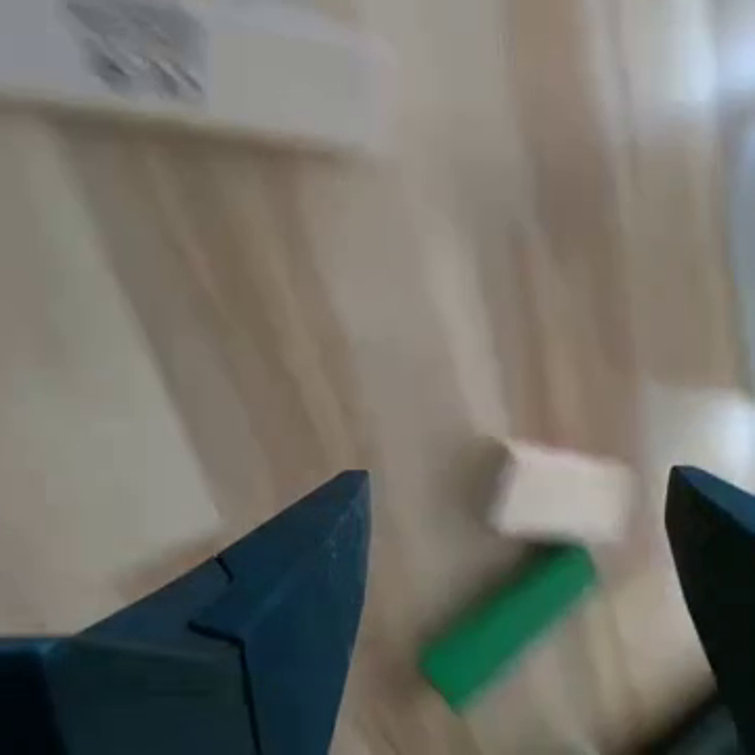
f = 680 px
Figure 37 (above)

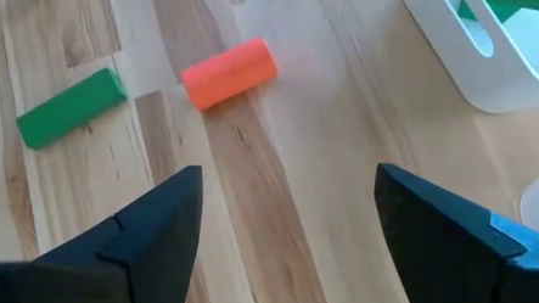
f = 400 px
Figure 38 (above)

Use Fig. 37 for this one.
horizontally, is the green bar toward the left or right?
Right

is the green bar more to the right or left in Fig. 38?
Left

